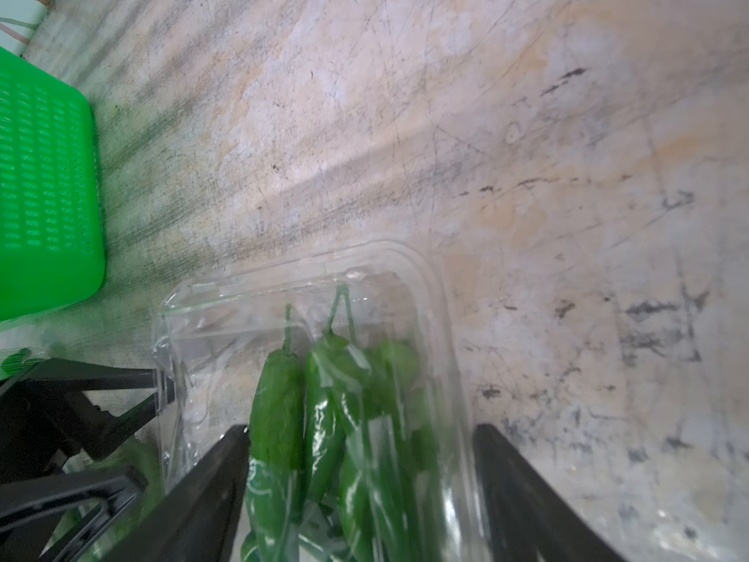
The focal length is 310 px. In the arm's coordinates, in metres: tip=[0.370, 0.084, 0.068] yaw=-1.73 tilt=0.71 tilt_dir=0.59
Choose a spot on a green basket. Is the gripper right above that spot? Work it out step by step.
Green basket: at (11, 205)
Where the gripper would land: (426, 389)
Error right in the picture ≈ -0.310 m
Error up in the picture ≈ 0.098 m
Picture right, in the arm's axes = (cos(yaw), sin(yaw)) = (cos(-1.73), sin(-1.73)) = (-0.159, -0.987)
Picture up, in the arm's axes = (-sin(yaw), cos(yaw)) = (0.987, -0.159)
Move = error right * picture right + error up * picture up = -0.310 * (-0.159, -0.987) + 0.098 * (0.987, -0.159) = (0.146, 0.290) m
Target = tip + move = (0.370, 0.084) + (0.146, 0.290) = (0.516, 0.374) m
Length of the move = sqrt(0.146^2 + 0.290^2) = 0.325 m
Lined up (within 0.02 m)? 0.325 >= 0.02, so no
